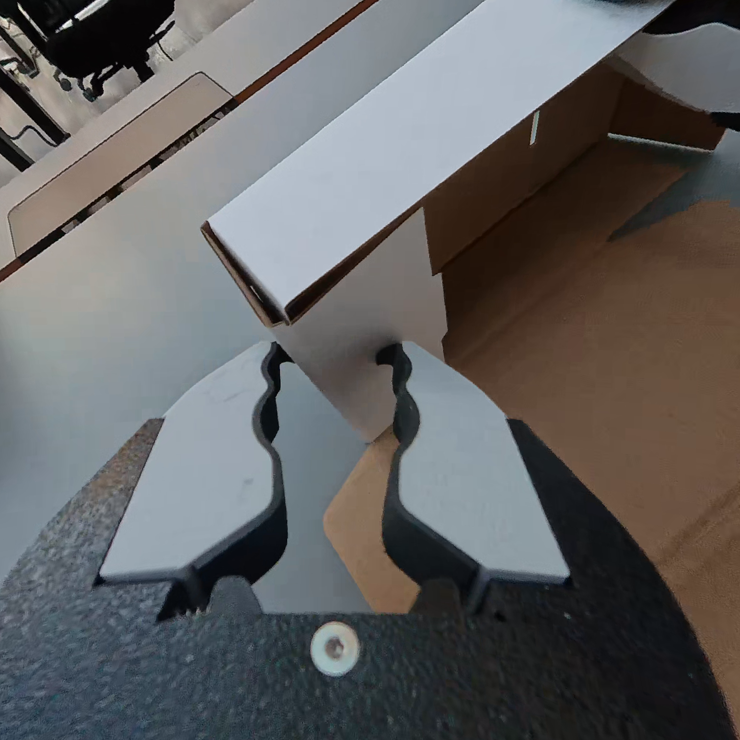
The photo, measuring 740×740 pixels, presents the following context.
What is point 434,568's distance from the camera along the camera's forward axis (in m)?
0.07

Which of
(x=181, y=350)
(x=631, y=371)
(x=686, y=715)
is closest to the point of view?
(x=686, y=715)

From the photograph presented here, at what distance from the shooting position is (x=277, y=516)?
70 mm

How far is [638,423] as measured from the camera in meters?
0.17

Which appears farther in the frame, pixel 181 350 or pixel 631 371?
pixel 181 350

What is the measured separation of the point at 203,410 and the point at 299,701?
2.52 inches

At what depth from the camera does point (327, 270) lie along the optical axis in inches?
3.98

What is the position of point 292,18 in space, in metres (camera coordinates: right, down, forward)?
(-0.083, -0.363, 0.410)

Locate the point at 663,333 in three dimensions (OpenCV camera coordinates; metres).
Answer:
(0.123, -0.015, 0.179)

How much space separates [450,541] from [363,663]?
0.03 m

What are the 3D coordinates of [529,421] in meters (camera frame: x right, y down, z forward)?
(0.067, 0.022, 0.176)

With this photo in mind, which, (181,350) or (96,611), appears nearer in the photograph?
(96,611)

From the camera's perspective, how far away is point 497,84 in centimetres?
12.0

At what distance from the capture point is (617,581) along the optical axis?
0.06 meters

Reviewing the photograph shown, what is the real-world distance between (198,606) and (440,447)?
5.4cm

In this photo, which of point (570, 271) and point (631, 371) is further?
point (570, 271)

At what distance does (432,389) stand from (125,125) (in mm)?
492

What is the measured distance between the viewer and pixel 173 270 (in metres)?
0.28

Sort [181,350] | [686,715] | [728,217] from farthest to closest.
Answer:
[181,350]
[728,217]
[686,715]

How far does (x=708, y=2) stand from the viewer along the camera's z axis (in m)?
0.12

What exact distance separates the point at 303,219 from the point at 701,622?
0.18 metres

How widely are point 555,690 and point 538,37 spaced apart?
15.9 centimetres

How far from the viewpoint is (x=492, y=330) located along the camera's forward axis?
0.20m
